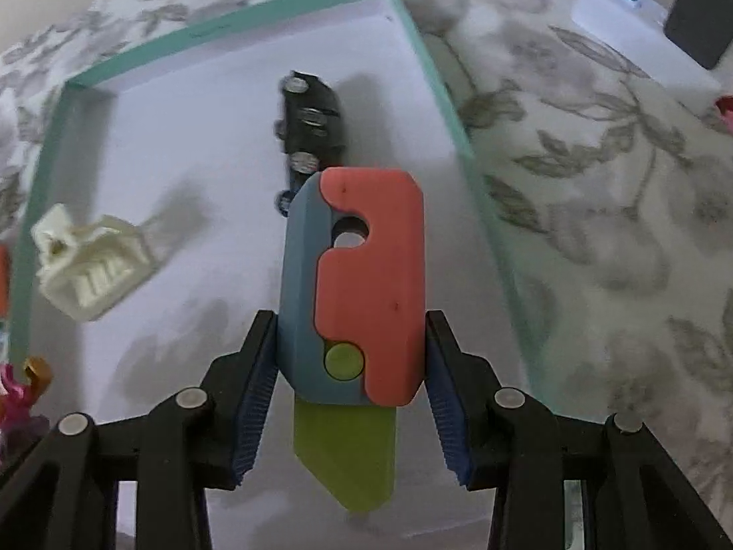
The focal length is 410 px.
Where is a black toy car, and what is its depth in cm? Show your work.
Pixel: (310, 128)
Endpoints: (282, 144), (345, 142)
Apparent size = √((345 - 282)² + (144 - 142)²) = 63 px
True size ≈ 2.7 cm
Distance from the camera = focal length × true size / apparent size = 410 × 2.7 / 63 = 17.6 cm
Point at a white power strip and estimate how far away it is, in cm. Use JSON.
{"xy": [620, 16], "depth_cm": 19.2}
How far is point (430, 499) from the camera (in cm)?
12.3
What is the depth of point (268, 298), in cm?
16.9
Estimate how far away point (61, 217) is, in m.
0.152
